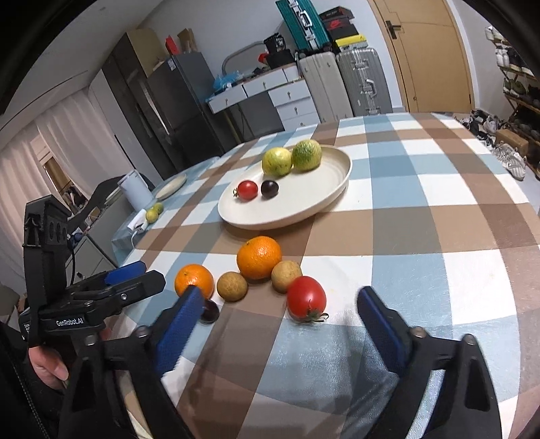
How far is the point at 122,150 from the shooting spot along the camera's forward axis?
8.023 ft

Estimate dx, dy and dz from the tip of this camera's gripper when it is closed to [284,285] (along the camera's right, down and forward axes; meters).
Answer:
(0.003, 0.006, 0.038)

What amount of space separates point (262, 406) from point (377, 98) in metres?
1.955

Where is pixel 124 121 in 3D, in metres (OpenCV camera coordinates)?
(-2.332, -1.690, 2.125)

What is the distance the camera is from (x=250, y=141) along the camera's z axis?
2.149 feet

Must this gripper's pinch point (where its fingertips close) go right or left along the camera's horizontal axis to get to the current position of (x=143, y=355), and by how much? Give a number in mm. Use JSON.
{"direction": "left", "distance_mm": 50}

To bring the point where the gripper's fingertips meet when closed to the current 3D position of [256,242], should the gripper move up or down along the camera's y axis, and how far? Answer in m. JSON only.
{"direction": "up", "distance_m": 0.028}

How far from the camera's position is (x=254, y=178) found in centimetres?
36.2

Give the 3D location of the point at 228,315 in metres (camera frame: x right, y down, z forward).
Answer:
(-0.048, 0.078, 0.181)

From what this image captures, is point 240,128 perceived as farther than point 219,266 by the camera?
Yes

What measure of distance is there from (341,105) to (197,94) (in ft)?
4.844

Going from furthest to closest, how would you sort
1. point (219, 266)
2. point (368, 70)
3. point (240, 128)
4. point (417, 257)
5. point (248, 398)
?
point (240, 128) → point (368, 70) → point (219, 266) → point (417, 257) → point (248, 398)

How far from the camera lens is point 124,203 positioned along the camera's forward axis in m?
1.075

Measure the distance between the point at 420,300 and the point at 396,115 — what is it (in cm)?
49.3

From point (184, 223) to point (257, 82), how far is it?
1826 mm

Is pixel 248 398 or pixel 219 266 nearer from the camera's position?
pixel 248 398

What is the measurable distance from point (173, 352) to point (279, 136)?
2.005 ft

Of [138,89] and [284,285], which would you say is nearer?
[284,285]

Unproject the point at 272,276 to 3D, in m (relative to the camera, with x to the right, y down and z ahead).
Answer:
(-0.006, 0.037, 0.175)

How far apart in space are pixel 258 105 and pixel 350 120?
1.986 meters

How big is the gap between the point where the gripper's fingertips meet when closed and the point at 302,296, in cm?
2.2

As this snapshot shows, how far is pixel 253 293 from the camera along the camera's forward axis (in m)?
0.190

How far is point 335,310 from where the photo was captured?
0.490ft

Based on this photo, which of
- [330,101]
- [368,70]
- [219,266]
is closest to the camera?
[219,266]

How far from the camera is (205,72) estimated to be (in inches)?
68.62

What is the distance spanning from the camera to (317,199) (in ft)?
0.850

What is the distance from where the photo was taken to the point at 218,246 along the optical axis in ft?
0.890
